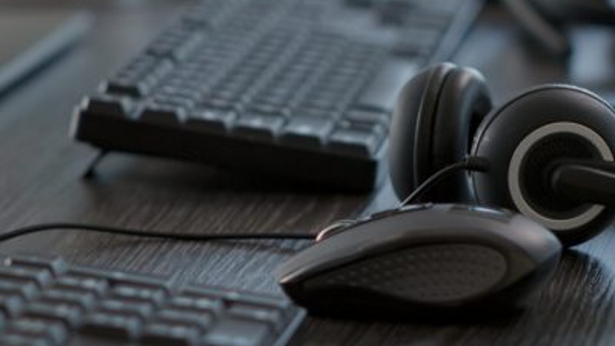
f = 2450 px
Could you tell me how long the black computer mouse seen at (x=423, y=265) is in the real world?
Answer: 10.6cm.
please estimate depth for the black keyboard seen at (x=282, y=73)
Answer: 114.5cm.
